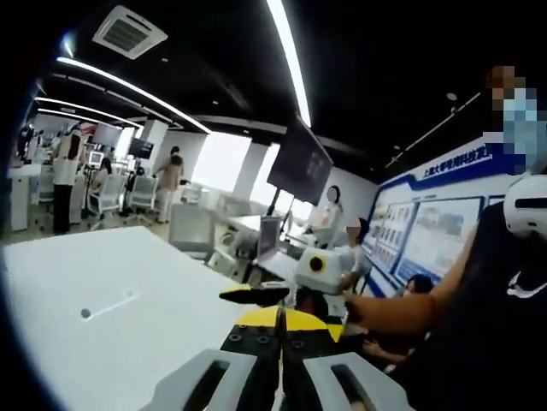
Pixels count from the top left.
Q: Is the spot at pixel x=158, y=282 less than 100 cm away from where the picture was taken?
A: yes
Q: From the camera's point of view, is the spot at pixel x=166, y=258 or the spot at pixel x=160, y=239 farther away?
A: the spot at pixel x=160, y=239
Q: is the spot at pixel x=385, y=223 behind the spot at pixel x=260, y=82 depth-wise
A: yes
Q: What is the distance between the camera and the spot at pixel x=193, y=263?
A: about 86.4 cm
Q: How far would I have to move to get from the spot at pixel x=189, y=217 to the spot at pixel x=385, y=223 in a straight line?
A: about 305.6 cm
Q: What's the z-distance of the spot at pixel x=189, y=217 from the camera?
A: about 138.7 cm
